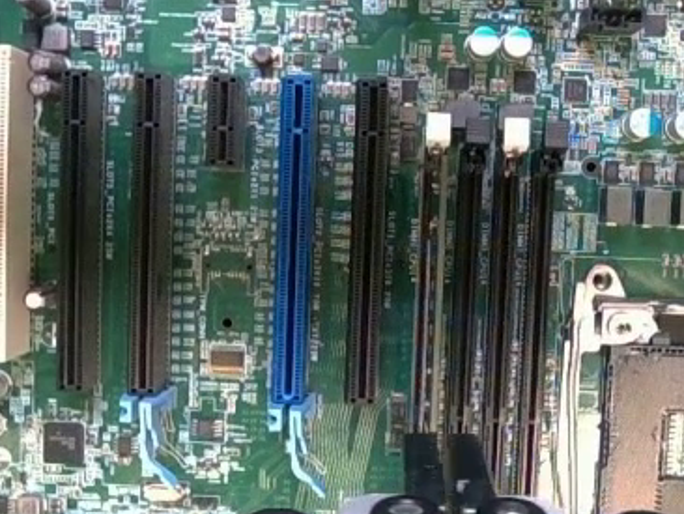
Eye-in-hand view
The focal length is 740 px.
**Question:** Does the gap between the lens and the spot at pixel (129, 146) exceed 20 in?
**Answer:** no

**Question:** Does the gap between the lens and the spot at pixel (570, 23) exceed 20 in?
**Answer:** no

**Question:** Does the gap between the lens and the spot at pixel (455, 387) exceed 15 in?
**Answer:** no

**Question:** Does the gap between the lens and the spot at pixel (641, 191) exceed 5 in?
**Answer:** yes

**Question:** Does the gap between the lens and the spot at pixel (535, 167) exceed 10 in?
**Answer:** no

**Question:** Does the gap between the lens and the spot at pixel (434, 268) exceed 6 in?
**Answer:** yes

